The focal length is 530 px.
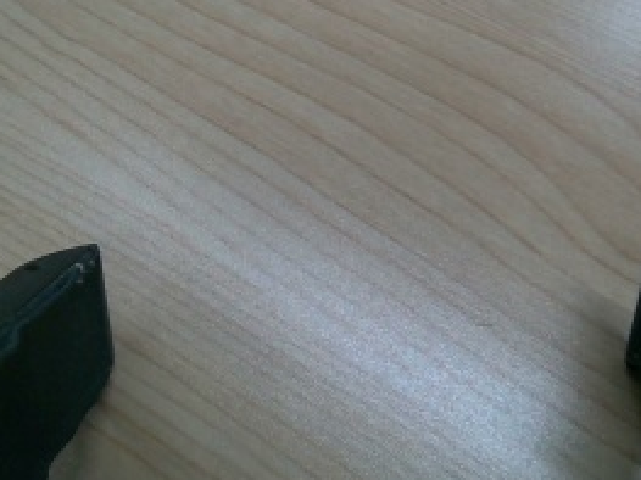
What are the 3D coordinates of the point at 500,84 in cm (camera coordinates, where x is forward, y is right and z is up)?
(12.5, 4.3, 3.7)

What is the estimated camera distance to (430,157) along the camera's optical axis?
0.12 metres

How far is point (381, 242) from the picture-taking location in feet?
0.35

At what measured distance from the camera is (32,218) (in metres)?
0.11

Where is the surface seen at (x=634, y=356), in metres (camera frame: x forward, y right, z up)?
(0.094, 0.056, -0.021)

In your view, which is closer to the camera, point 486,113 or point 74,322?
point 74,322

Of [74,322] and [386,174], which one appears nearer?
[74,322]

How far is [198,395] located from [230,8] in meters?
0.10

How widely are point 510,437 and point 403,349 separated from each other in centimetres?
2.3

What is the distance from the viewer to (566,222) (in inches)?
4.31

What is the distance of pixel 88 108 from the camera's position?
123 mm

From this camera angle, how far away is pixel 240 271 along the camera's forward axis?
0.10 m

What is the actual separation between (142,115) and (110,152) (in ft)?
0.04

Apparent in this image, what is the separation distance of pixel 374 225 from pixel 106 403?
61 millimetres

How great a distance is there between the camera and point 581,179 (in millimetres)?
114

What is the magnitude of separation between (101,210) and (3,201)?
0.02m

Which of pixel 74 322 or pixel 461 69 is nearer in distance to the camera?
pixel 74 322

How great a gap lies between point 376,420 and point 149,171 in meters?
0.07

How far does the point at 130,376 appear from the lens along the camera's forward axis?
97mm

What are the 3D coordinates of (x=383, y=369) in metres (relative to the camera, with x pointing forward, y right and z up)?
(0.097, 0.012, -0.024)

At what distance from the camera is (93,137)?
0.392ft

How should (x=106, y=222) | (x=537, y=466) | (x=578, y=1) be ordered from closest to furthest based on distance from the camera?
(x=537, y=466) → (x=106, y=222) → (x=578, y=1)

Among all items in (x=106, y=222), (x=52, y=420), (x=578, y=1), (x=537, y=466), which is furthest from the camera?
(x=578, y=1)
